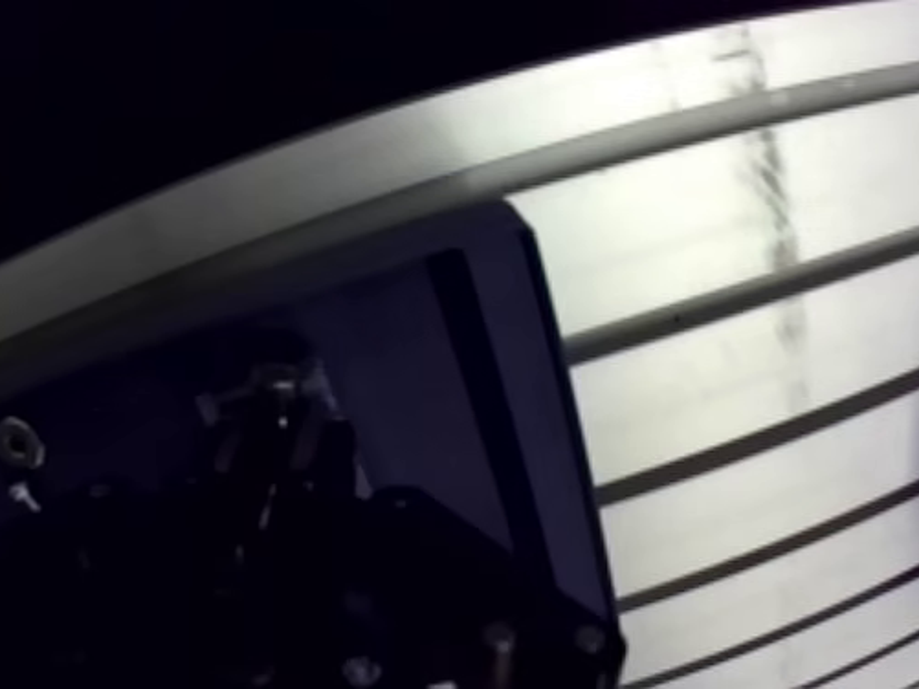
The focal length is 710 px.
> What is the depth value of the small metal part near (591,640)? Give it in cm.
9.3 cm
